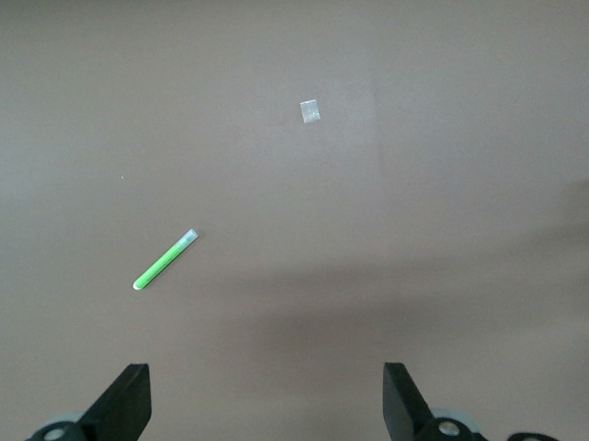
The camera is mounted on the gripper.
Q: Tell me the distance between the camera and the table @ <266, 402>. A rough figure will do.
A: 62cm.
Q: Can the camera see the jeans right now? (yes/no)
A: No.
